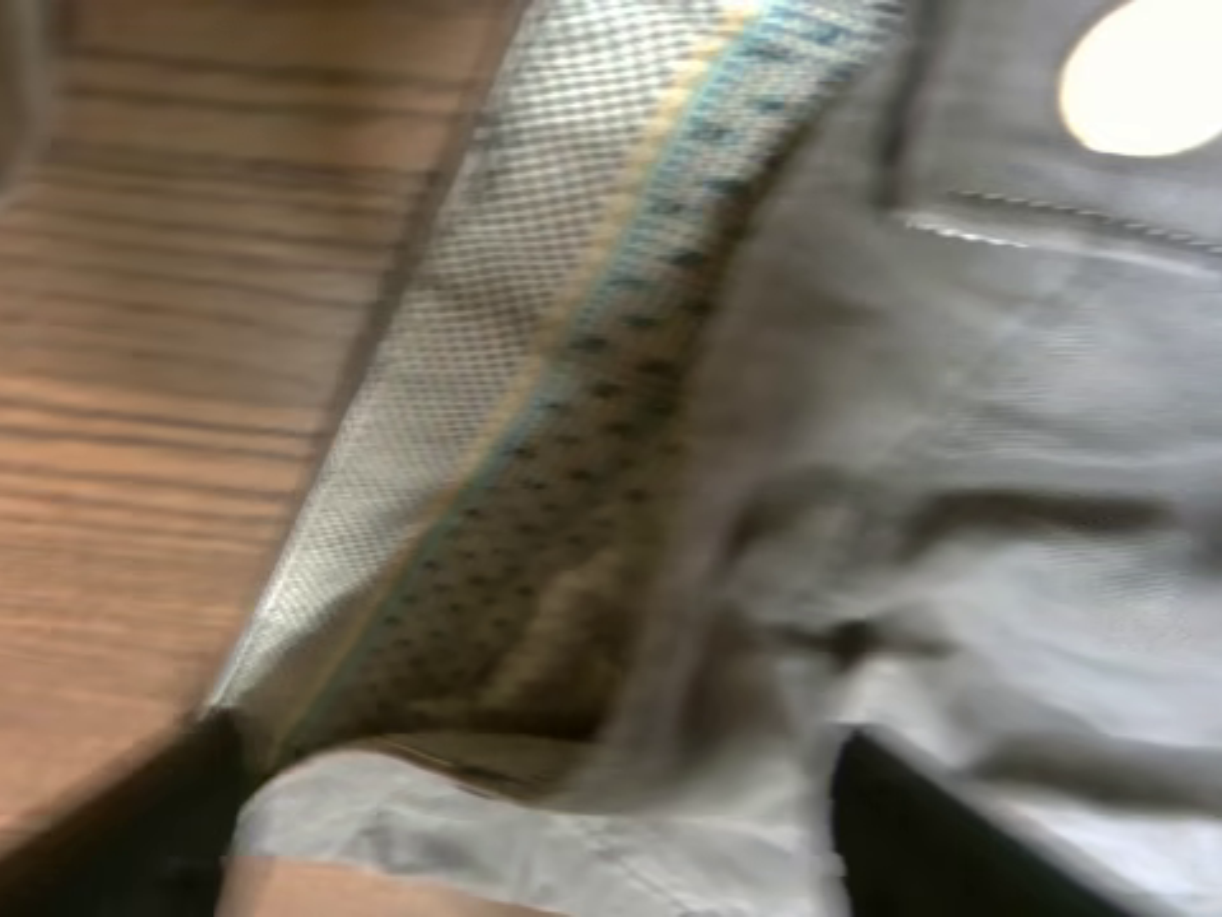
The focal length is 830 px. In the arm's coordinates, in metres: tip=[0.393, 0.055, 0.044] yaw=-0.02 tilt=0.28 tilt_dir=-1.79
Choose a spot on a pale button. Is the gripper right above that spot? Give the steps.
Pale button: at (1169, 67)
Going straight down, the gripper lands at: (553, 488)
Error right in the image ≈ 0.061 m
Error up in the image ≈ 0.064 m
Image right, in the arm's axes = (cos(yaw), sin(yaw)) = (cos(-0.02), sin(-0.02)) = (1.000, -0.020)
Image up, in the arm's axes = (-sin(yaw), cos(yaw)) = (0.020, 1.000)
Move = error right * image right + error up * image up = 0.061 * (1.000, -0.020) + 0.064 * (0.020, 1.000) = (0.062, 0.063) m
New position = tip + move = (0.393, 0.055) + (0.062, 0.063) = (0.455, 0.118) m
Length of the move = sqrt(0.062^2 + 0.063^2) = 0.088 m
Lined up (within 0.02 m)? 0.088 >= 0.02, so no
